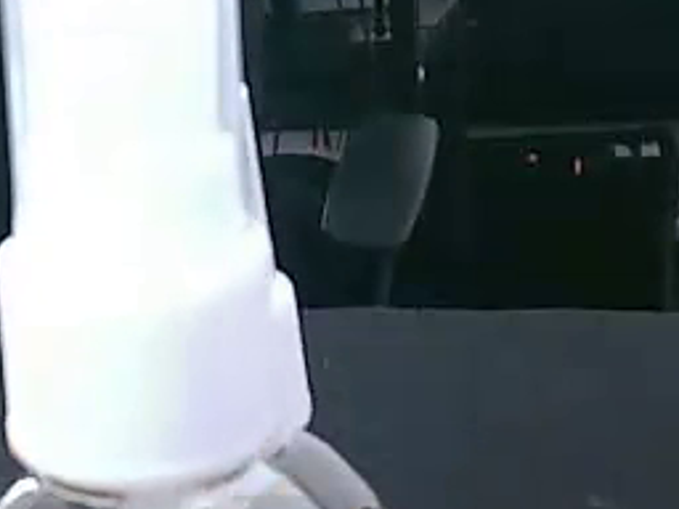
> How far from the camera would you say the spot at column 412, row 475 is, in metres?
0.291 m
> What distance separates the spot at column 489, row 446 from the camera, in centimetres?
30.1 cm
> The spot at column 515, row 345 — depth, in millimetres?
343 mm
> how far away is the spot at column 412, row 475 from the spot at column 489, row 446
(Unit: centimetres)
2.3 cm
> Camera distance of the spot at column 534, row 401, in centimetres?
31.8 cm
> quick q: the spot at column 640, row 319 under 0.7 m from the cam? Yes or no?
yes
